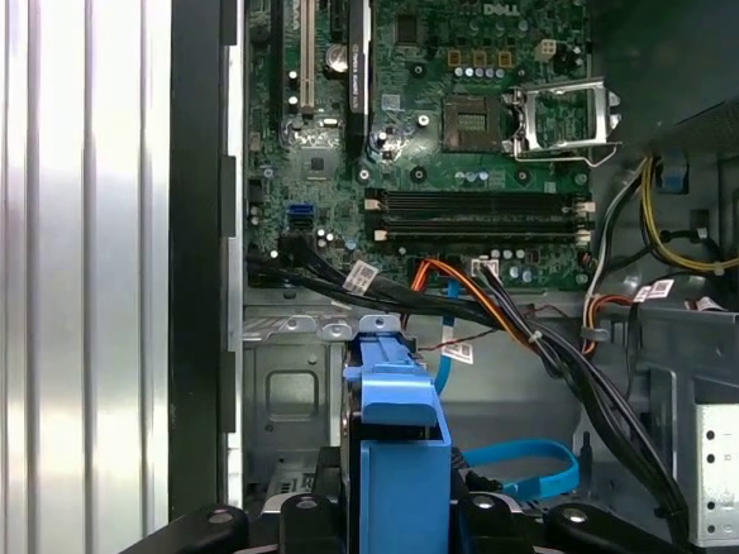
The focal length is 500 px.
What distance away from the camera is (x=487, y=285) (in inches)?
12.57

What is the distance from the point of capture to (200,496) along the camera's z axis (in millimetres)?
186

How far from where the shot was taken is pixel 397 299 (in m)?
0.29

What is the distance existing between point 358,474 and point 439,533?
0.88 inches

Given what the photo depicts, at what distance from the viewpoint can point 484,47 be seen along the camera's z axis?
1.184 feet

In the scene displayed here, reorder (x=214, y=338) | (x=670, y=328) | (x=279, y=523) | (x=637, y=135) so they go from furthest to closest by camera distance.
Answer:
1. (x=637, y=135)
2. (x=670, y=328)
3. (x=214, y=338)
4. (x=279, y=523)

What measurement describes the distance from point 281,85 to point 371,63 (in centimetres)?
8.3

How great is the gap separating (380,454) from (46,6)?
0.41 m

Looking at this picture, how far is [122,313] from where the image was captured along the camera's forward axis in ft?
1.16

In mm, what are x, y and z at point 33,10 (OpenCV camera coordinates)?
(-244, -194, 353)

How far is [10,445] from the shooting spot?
345 mm

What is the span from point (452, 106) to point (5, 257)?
1.103ft

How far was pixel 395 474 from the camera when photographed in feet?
0.38

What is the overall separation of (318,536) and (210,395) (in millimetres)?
101

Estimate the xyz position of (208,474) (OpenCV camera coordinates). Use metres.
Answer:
(-0.061, 0.075, 0.186)

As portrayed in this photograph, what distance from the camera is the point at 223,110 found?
7.64 inches

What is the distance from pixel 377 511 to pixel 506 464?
292 mm

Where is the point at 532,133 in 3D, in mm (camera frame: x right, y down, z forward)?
(114, -101, 354)

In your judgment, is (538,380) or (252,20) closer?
(252,20)

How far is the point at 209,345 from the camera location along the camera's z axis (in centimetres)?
18.7

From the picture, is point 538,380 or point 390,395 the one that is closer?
point 390,395

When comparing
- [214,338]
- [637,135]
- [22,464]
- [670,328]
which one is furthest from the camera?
[22,464]

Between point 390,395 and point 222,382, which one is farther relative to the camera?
point 222,382
